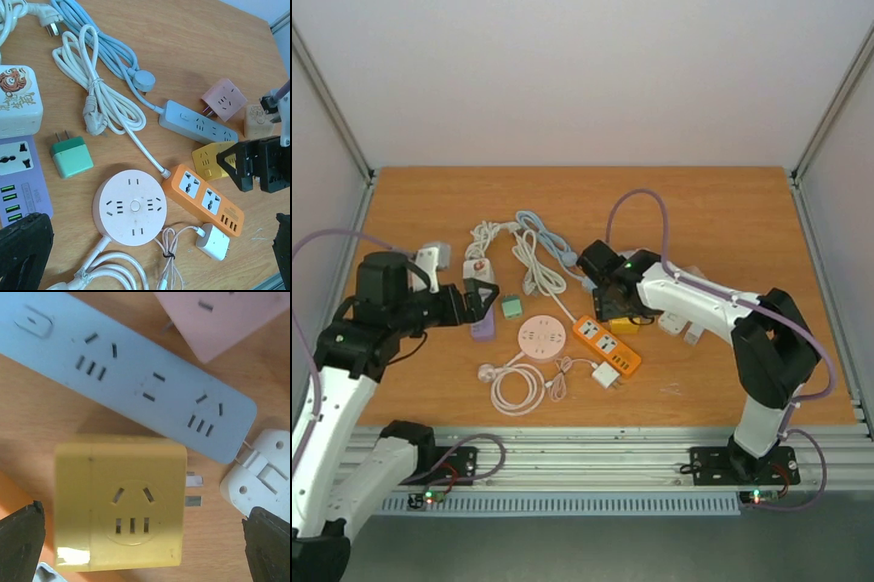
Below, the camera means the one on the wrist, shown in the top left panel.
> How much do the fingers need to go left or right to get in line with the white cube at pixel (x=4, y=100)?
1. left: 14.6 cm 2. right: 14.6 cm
1
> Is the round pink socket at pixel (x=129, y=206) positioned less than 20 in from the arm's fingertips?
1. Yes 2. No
1
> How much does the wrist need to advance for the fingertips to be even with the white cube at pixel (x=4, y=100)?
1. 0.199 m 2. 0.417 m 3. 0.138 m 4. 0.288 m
3
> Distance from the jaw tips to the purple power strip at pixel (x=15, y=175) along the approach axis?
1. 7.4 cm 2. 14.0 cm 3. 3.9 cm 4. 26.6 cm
2
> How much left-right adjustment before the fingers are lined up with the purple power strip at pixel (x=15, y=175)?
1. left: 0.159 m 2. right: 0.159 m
1
